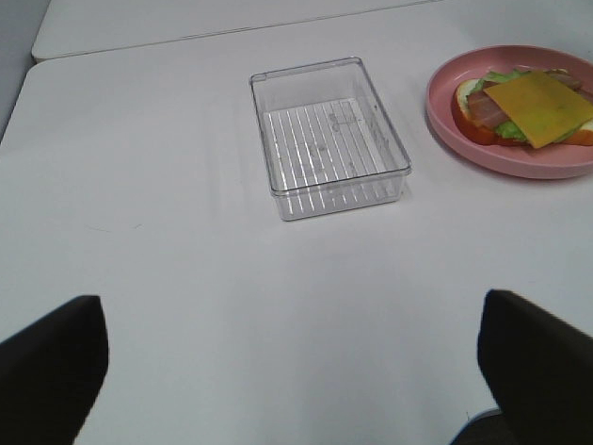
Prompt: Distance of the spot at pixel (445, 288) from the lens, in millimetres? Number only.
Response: 403

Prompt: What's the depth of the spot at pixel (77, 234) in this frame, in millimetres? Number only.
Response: 467

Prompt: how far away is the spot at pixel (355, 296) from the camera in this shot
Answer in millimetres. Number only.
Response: 404

